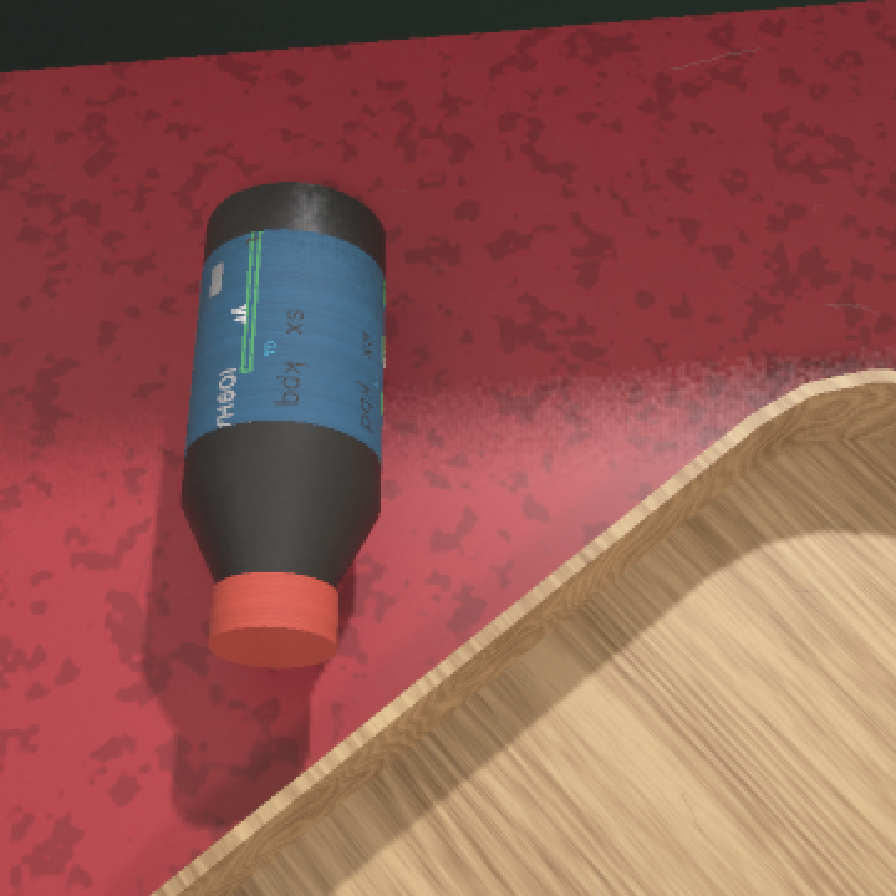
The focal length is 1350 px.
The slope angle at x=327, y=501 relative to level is 46°.
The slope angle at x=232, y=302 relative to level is 29°.
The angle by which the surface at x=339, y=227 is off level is 36°.
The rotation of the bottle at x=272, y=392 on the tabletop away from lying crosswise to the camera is 90°.
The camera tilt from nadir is 27°.
